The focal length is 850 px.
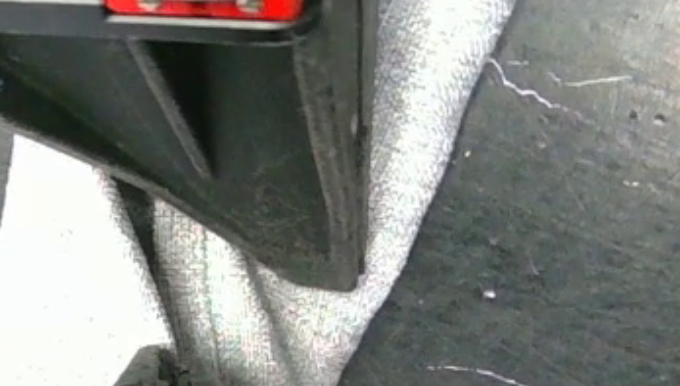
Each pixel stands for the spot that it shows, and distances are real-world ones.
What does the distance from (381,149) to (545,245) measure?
37 millimetres

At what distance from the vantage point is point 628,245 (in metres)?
0.170

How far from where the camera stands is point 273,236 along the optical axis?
0.486 ft

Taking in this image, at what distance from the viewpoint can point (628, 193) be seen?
16.8cm

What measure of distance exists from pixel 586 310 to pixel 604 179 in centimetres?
2.6

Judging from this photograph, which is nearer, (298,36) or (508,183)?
(298,36)

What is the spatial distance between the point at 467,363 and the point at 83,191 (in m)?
0.086

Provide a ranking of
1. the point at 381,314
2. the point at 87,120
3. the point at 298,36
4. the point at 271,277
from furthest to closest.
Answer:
the point at 381,314 > the point at 271,277 > the point at 87,120 > the point at 298,36

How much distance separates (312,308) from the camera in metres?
0.169

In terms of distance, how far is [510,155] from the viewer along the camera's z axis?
0.556 feet

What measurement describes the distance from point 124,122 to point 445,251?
2.87 inches

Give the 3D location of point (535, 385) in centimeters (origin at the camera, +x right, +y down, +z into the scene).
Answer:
(3.9, 3.9, 17.7)

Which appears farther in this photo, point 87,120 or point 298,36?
point 87,120

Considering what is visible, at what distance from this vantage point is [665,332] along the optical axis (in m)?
0.172

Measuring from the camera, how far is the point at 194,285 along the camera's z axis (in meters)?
0.144

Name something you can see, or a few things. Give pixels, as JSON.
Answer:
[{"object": "napkin", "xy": [263, 308]}]

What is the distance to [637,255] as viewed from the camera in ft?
0.558

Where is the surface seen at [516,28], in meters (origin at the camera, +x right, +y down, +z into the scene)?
(0.031, -0.029, 0.165)
